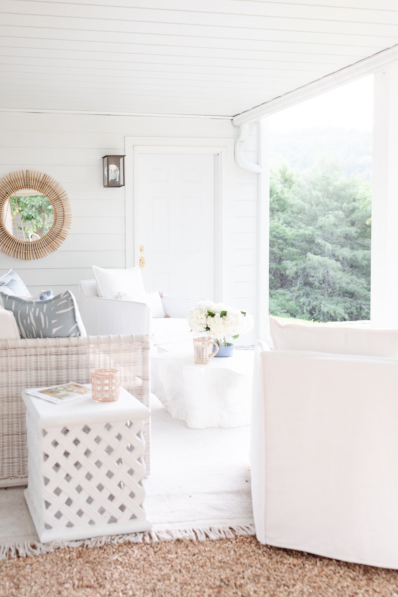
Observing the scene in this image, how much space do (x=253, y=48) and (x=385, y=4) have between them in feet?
3.25

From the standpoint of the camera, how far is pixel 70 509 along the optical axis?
2.16m

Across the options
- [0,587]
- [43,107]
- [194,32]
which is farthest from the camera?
[43,107]

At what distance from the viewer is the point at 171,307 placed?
214 inches

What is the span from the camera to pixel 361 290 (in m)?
11.9

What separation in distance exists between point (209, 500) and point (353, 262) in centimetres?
1016

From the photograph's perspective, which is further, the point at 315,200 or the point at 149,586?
the point at 315,200

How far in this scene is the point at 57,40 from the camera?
12.4 ft

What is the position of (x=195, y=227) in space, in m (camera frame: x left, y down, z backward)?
(0.03, -0.79, -6.45)

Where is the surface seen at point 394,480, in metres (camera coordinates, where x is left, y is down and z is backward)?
(-0.64, 0.60, -1.90)

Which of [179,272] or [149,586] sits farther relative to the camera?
[179,272]

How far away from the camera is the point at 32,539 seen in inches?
84.8

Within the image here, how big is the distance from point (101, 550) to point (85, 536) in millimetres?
106

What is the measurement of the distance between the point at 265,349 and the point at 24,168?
4430 millimetres

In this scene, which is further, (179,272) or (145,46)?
(179,272)

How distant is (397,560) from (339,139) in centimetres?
1182

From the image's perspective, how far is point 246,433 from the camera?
3409 mm

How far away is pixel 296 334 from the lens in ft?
7.07

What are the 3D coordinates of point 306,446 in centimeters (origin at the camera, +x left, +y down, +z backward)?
(-37, 51, -201)

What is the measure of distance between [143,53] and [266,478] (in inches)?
123

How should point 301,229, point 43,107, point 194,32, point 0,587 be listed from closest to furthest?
point 0,587 → point 194,32 → point 43,107 → point 301,229

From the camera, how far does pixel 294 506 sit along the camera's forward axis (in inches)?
79.9

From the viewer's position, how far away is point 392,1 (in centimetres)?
317
